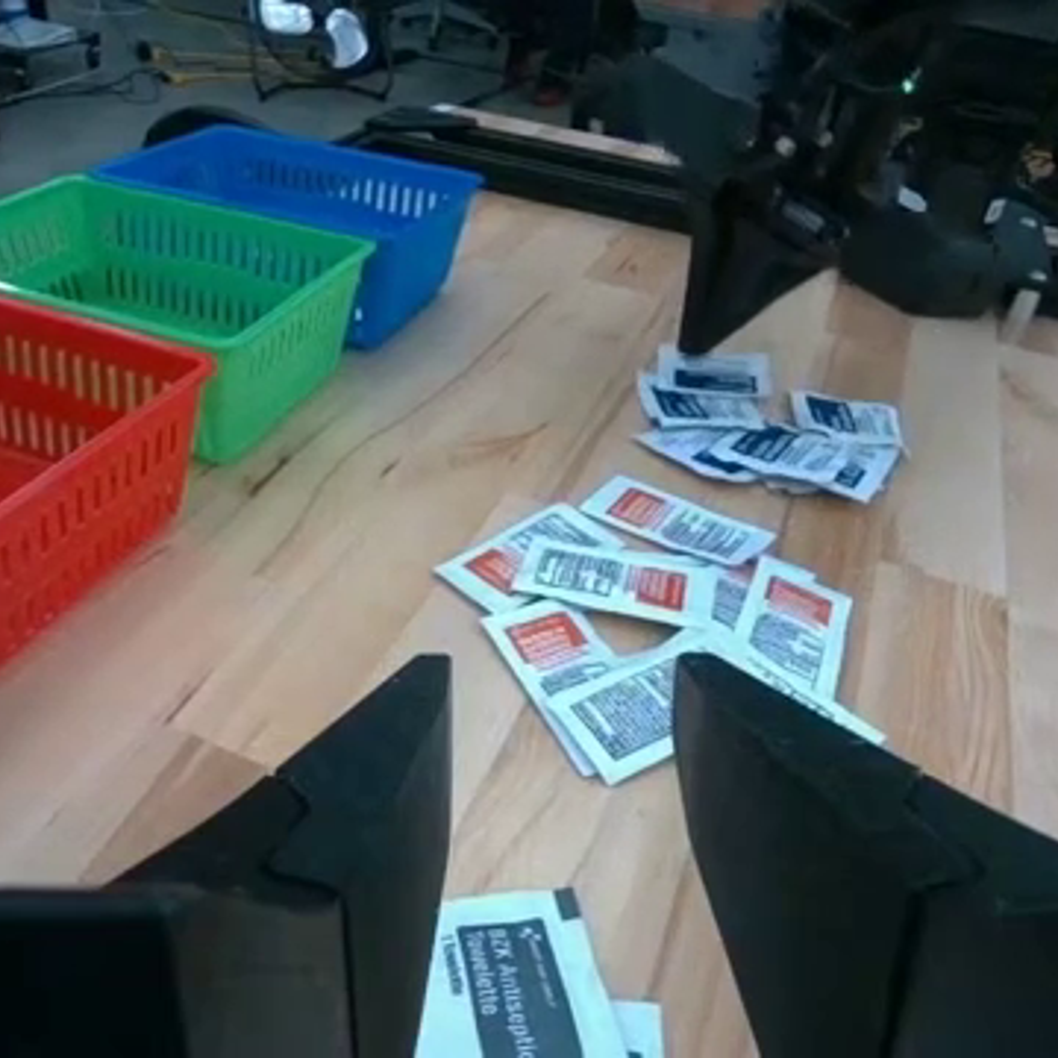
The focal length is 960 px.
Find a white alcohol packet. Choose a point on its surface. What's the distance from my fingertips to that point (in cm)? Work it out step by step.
Where the fingertips would meet: pixel (570, 704), depth ≈ 11.0 cm
White alcohol packet: pixel (630, 504), depth ≈ 35.0 cm
Ahead = object depth - fingertip depth = 35.0 - 11.0 = 24.0 cm
Right of the fingertips ≈ 4.4 cm
Down from the fingertips ≈ -3.1 cm
Total distance = sqrt(ahead^2 + right^2 + down^2) = sqrt(24.0^2 + 4.4^2 + (-3.1)^2) = 24.6 cm
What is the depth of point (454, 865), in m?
0.22
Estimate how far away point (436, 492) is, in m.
0.35
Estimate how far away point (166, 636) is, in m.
0.28
